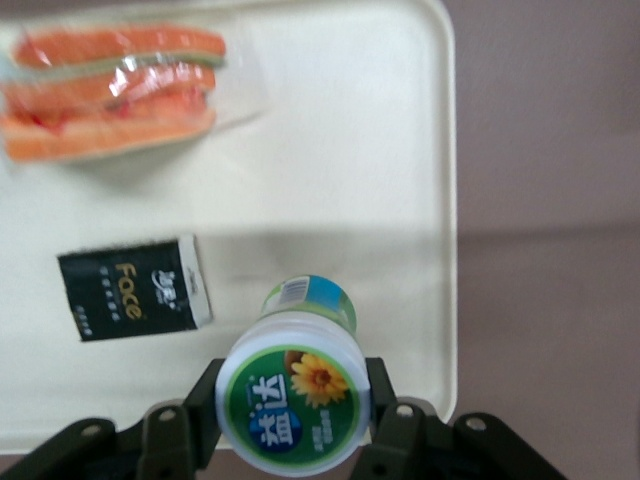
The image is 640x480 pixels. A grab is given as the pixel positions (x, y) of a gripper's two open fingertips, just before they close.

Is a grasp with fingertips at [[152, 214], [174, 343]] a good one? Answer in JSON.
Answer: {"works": true}

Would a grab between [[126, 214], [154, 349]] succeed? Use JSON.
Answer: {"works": true}

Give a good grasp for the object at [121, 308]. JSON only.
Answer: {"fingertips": [[132, 222], [157, 341]]}

